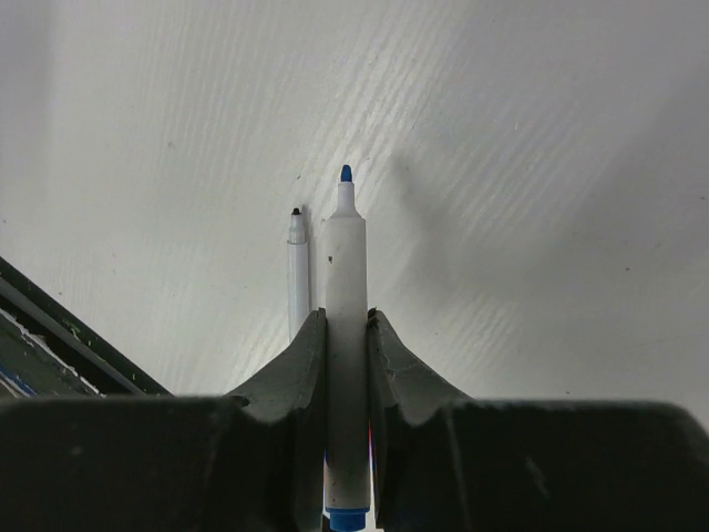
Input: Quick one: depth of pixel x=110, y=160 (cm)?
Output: 22.0
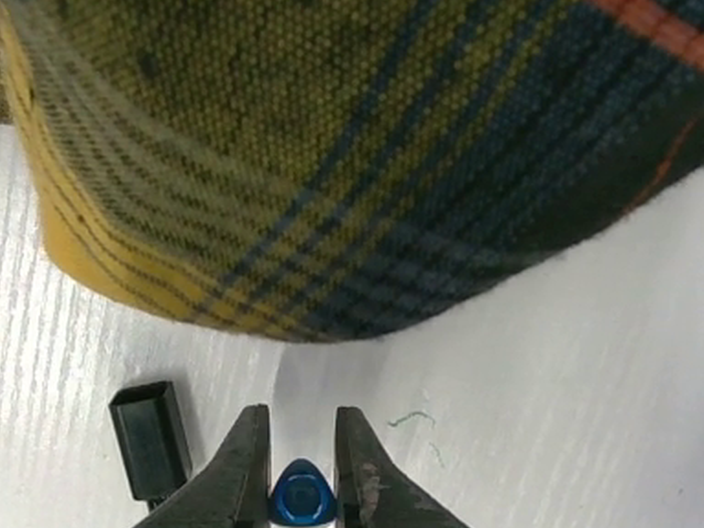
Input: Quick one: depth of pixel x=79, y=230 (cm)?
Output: 7.0
